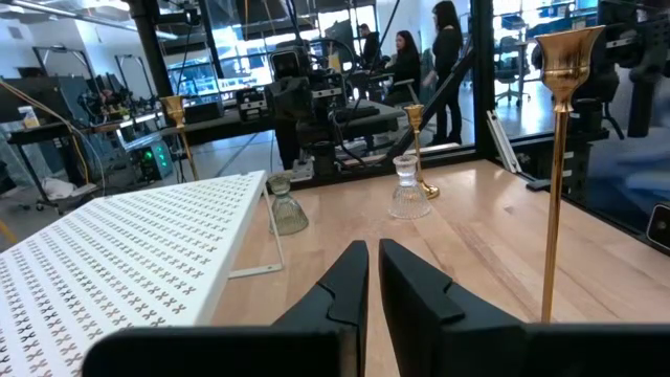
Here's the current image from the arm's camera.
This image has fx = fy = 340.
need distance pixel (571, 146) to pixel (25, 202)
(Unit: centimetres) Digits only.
527.0
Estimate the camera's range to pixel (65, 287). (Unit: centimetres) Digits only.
22.1
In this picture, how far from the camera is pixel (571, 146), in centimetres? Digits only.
75.5
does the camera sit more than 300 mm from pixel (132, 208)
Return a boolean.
True
